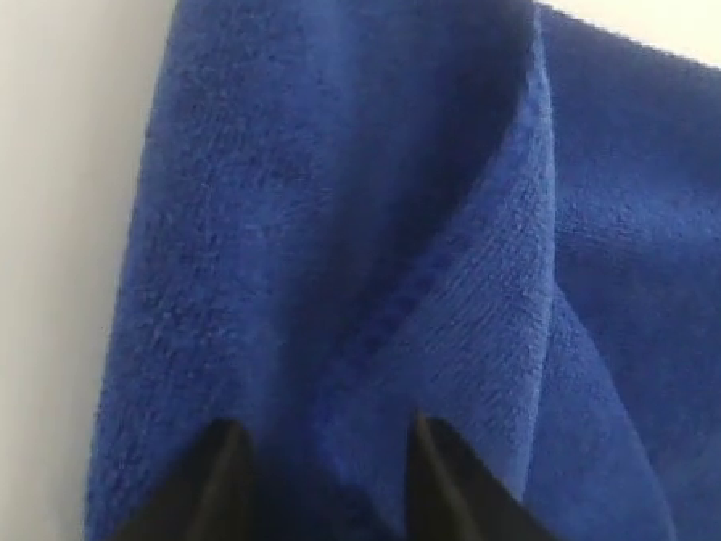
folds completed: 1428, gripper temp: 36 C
### Need depth of the spot at pixel <461, 108> from the camera. No need to be exact.
Approx. 14 centimetres.

### Out of the spot at pixel <319, 185> and the spot at pixel <177, 475>, which is closer in?
The spot at pixel <177, 475>.

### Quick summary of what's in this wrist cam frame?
A folded, rumpled blue cloth lies on a pale surface, with the dark, blurry gripper fingers at the bottom edge.

### Can you tell if the towel at <337, 156> is more than 8 centimetres away from the camera?
Yes.

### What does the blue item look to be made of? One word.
Fabric

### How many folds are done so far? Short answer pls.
1428 folds

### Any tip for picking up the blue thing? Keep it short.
Pinch a raised fold, then lift slowly.

